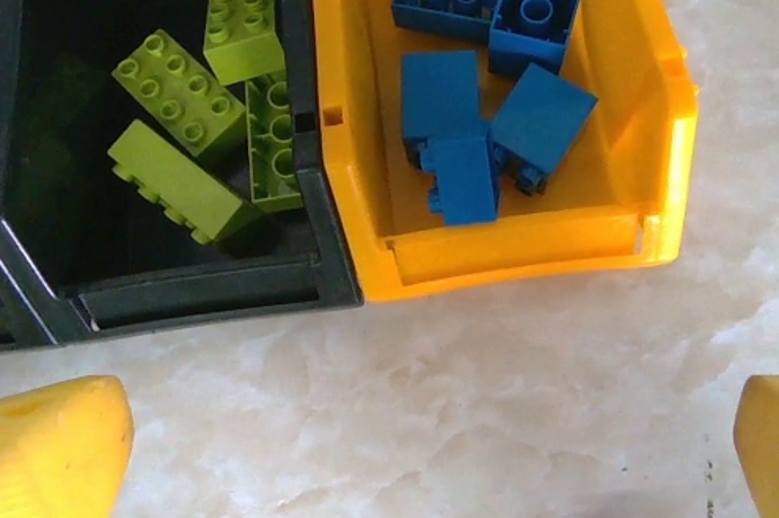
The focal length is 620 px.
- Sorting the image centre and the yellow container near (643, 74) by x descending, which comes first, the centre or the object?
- The object.
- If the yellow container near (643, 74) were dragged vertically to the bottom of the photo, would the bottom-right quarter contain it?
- Yes.
